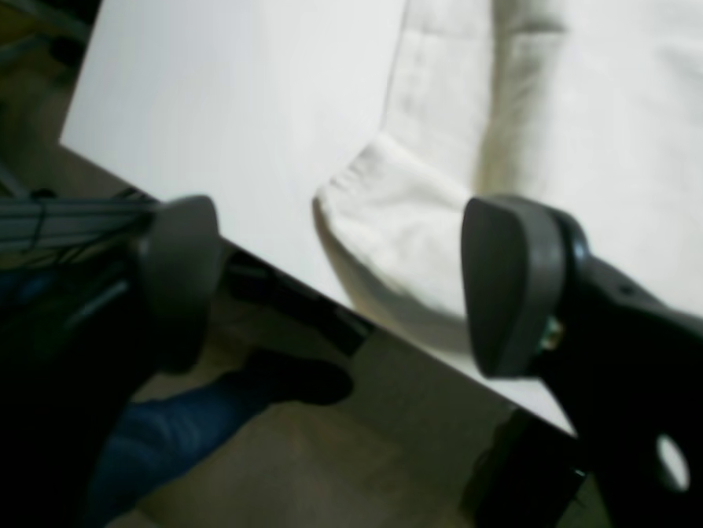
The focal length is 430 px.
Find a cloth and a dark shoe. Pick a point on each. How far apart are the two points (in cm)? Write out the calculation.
Cloth: pixel (614, 90), depth ~ 17.2 cm
Dark shoe: pixel (314, 381), depth ~ 100.1 cm
Difference in the image plane ~ 41.5 cm
Depth difference = 100.1 - 17.2 = 82.9 cm
Distance = sqrt(difference in the image plane**2 + depth difference**2) = sqrt(41.5**2 + 82.9**2) = 92.7 cm
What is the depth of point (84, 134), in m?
0.25
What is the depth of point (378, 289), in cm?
20.6
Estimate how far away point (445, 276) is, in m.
0.20
